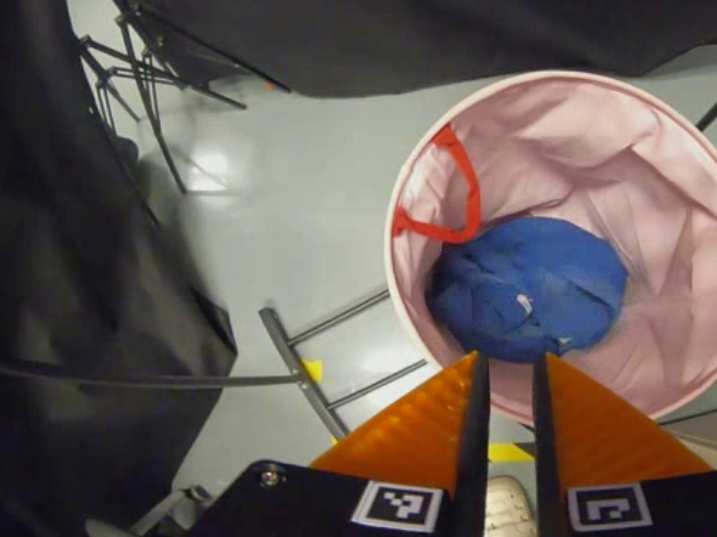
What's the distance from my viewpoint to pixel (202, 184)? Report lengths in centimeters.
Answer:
Roughly 86.2 centimeters.
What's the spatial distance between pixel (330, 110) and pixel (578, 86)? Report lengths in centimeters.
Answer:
Roughly 62.8 centimeters.
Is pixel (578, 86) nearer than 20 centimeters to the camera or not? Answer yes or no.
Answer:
No.
